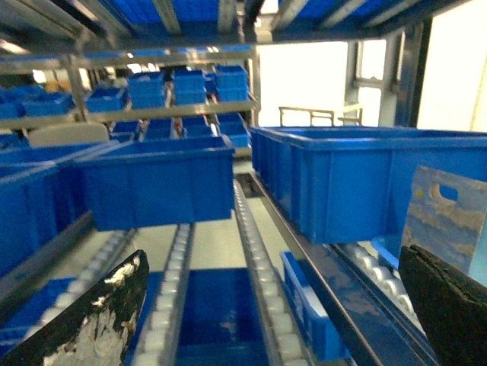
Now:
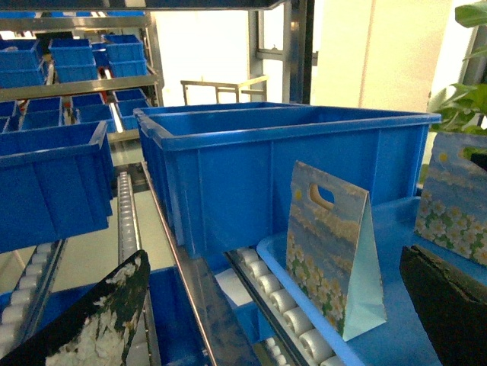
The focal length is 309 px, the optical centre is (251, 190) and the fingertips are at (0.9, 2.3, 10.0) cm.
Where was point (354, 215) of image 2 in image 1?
[479, 206]
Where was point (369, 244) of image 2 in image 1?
out of view
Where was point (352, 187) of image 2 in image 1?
[478, 182]
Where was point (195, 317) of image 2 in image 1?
[323, 284]
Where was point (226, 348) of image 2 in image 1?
[354, 304]
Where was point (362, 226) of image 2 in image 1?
[486, 216]
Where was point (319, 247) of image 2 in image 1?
[438, 237]
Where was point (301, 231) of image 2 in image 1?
[419, 225]
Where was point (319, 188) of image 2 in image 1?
[442, 187]
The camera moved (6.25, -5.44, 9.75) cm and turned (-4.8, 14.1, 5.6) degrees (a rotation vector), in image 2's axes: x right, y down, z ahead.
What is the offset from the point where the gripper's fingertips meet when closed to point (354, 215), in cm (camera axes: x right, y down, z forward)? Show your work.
In image 1: (479, 206)
Lens distortion: small
Corrected for the turn = (479, 206) rotated by (4.8, -14.1, -5.6) degrees = (377, 164)
Disparity in y = 164 - 215 = -51 px
Pixels from centre = 164 - 190 = -26 px
Depth = (focal length * move down - pixels from centre * move ahead) / disparity = (309 * (-5.44) - (-26) * 9.75) / (-51) = (-1680.96 - (-253.5)) / (-51) = -1427.46 / (-51) = 28.0 cm
Right of the camera = (x - centre x) * depth / focal length = (354 - 251) * 28.0 / 309 = 9.3 cm
Down from the camera = (y - centre y) * depth / focal length = (215 - 190) * 28.0 / 309 = 2.3 cm
From the fingertips = (right, down, depth) - fingertips = (9.3, 2.3, 28.0) - (0.9, 2.3, 10.0) = (8.4, 0.0, 18.0) cm
Between the fingers? no
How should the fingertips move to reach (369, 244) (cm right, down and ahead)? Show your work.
In image 1: out of view, so can't triangulate
Depth by eye ~ 28.4 cm
Right of the camera = (x - centre x) * depth / focal length = (369 - 251) * 28.4 / 309 = 10.8 cm
Down from the camera = (y - centre y) * depth / focal length = (244 - 190) * 28.4 / 309 = 5.0 cm
From the fingertips = (right, down, depth) - fingertips = (10.8, 5.0, 28.4) - (0.9, 2.3, 10.0) = (9.9, 2.7, 18.4) cm
Between the fingers? no
